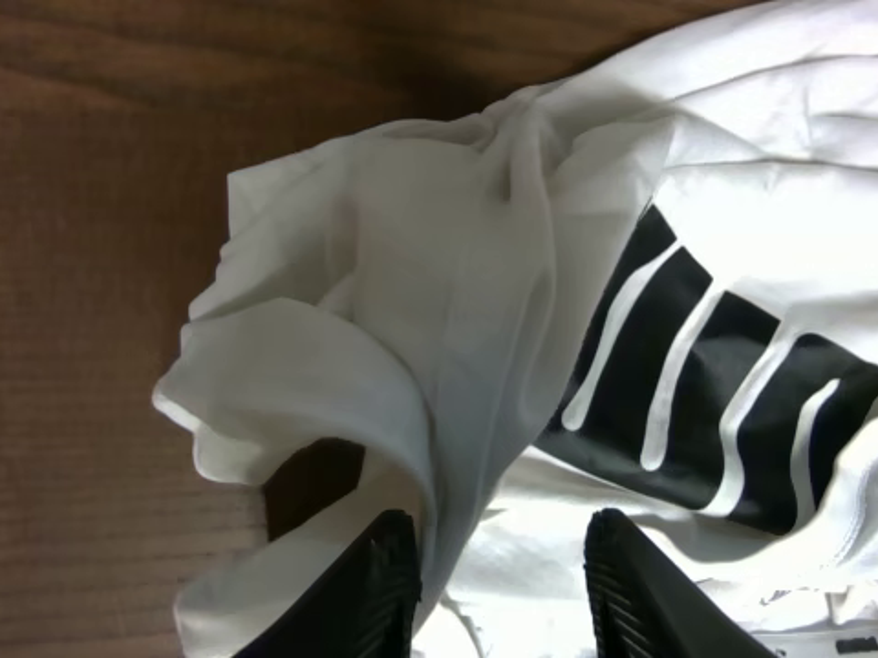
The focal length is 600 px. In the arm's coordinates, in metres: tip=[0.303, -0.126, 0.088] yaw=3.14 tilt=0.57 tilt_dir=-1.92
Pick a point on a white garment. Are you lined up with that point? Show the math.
White garment: at (842, 136)
Where the gripper would land: (466, 498)
Offset right in the image ≈ 0.140 m
Offset up in the image ≈ 0.112 m
Image right, in the arm's axes = (cos(yaw), sin(yaw)) = (cos(3.14), sin(3.14)) = (-1.000, 0.002)
Image up, in the arm's axes = (-sin(yaw), cos(yaw)) = (-0.002, -1.000)
Move = offset right * image right + offset up * image up = 0.140 * (-1.000, 0.002) + 0.112 * (-0.002, -1.000) = (-0.140, -0.112) m
Goal = tip + move = (0.303, -0.126) + (-0.140, -0.112) = (0.163, -0.238) m
Length of the move = sqrt((-0.140)^2 + (-0.112)^2) = 0.179 m
Lined up (within 0.02 m)? 0.179 >= 0.02, so no
